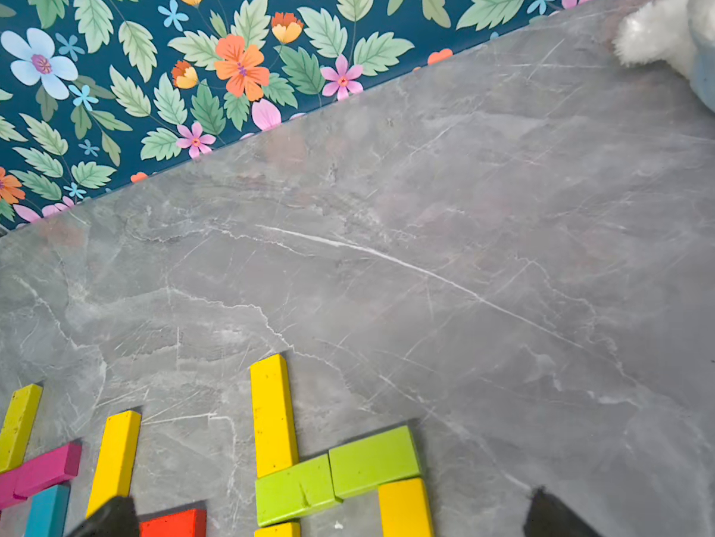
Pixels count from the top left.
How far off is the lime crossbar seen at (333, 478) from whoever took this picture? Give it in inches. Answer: Maybe 10.7 inches.
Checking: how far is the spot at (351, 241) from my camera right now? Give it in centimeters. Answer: That's 40.3 centimeters.
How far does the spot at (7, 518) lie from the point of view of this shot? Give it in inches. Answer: Somewhere near 13.6 inches.
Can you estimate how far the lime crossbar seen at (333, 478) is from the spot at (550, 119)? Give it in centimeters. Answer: Somewhere around 36.1 centimeters.
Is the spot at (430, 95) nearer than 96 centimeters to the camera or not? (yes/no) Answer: Yes
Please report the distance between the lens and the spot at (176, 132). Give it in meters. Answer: Somewhere near 0.579 meters.
